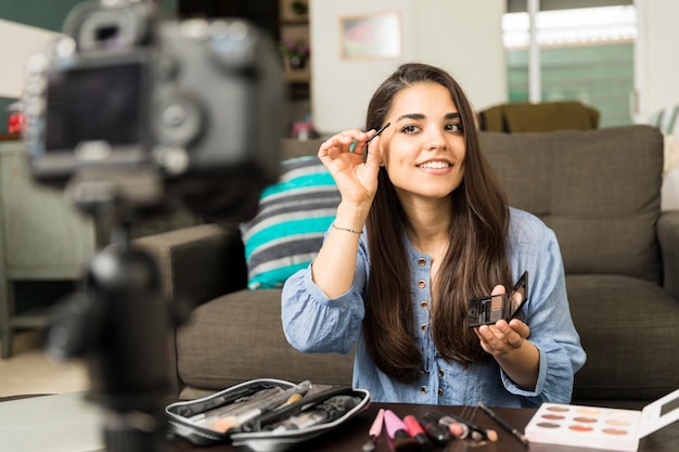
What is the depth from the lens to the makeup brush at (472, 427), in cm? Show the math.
Edges: (451, 417), (497, 435)
True size across the view ≈ 5.7 cm
Size in the image = sqrt((497 - 451)^2 + (435 - 417)^2) = 49 px
Focal length ≈ 730 px
Distance = focal length * true size / size in the image = 730 * 5.7 / 49 = 84.9 cm
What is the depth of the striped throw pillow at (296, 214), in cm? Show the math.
Edges: (326, 168), (247, 286)
True size across the view ≈ 39.1 cm
Size in the image = sqrt((326 - 247)^2 + (286 - 168)^2) = 142 px
Distance = focal length * true size / size in the image = 730 * 39.1 / 142 = 201.0 cm
